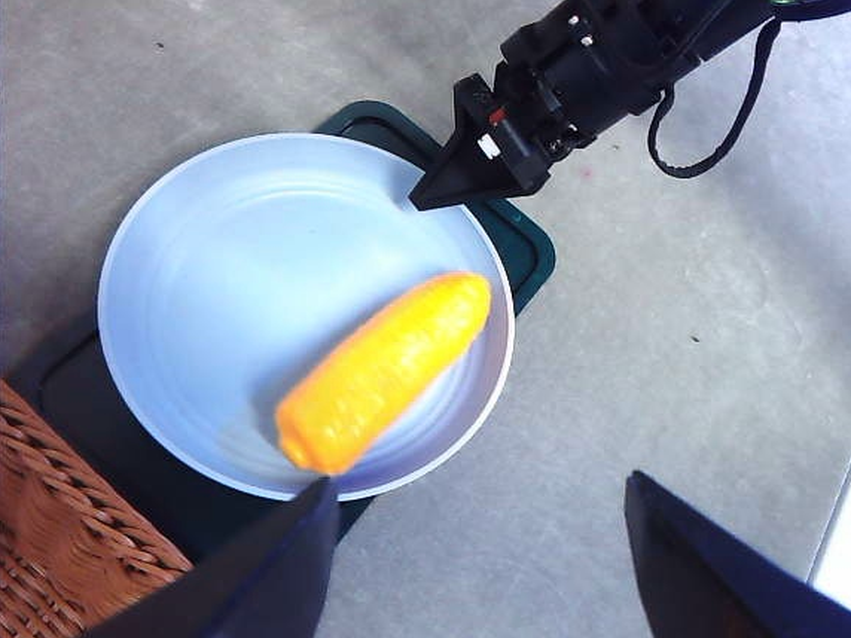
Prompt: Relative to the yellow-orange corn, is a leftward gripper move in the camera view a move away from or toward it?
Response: toward

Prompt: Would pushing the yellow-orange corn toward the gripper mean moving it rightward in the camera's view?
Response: yes

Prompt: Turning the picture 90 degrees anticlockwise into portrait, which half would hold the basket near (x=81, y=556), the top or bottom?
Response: bottom

